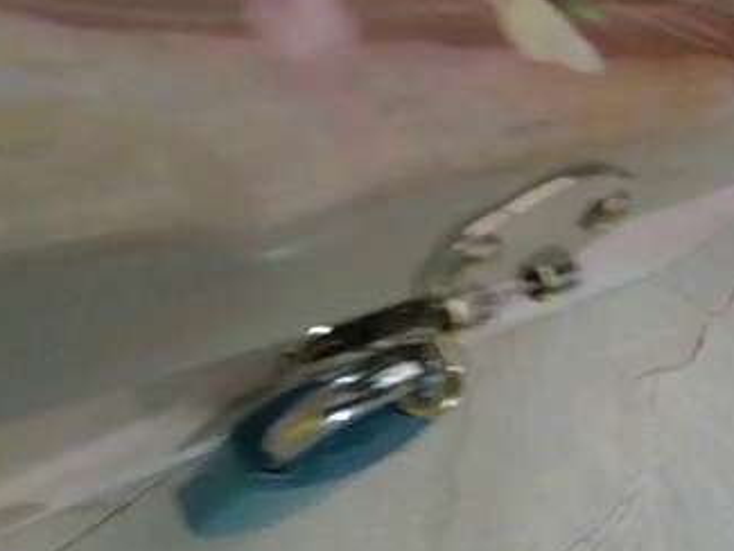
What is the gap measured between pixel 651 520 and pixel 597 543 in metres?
0.015

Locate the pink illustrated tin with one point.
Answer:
[342, 1]

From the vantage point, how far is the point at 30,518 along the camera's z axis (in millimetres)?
112

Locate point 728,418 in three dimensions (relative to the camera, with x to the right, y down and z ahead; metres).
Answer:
(0.077, 0.031, 0.181)

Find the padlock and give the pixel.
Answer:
(319, 448)

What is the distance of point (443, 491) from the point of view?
14.2cm

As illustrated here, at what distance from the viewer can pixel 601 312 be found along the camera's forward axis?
0.583ft

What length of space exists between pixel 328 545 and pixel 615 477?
0.194ft

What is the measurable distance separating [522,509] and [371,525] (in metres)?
0.029

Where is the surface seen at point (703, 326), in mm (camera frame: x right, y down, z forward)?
(75, 11, 190)

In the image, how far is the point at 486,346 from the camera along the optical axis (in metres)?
0.160

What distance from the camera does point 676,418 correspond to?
17.4 cm

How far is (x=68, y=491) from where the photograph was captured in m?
0.110

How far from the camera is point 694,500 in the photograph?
6.53 inches

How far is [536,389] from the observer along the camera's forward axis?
160 mm
